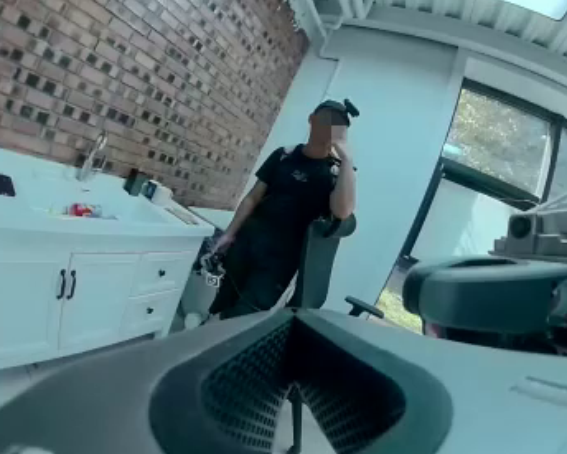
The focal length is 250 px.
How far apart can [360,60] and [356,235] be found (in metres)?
1.497

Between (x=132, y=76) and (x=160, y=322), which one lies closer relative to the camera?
(x=132, y=76)

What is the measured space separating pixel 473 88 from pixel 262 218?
219.8cm

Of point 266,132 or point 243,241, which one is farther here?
point 266,132

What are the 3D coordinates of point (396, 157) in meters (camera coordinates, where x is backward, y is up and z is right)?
(-1.695, 0.500, 0.838)

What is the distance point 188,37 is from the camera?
3.498 feet

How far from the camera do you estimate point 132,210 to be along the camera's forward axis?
3.814 feet

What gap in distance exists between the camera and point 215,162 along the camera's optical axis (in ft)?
5.761

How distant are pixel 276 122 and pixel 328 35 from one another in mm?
986

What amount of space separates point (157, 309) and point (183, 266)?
26.5cm

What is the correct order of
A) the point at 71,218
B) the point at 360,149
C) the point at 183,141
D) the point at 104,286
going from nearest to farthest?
the point at 71,218 → the point at 104,286 → the point at 183,141 → the point at 360,149

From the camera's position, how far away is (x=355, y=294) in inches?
70.16

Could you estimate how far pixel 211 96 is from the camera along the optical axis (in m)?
1.422

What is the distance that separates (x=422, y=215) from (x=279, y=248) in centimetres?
134.3

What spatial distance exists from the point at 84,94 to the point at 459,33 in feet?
8.284

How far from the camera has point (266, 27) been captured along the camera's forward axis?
1.452 m

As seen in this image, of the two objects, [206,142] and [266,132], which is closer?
[206,142]

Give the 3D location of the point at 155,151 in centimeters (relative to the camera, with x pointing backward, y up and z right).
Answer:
(-129.2, 41.6, -73.2)

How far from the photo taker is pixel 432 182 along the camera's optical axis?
1.824 meters

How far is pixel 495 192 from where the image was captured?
164.4 cm

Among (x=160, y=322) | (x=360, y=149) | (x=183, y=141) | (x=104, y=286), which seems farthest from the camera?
(x=360, y=149)

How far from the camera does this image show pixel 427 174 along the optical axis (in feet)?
5.248

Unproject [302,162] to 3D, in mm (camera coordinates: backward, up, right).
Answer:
(-1222, 323, 95)
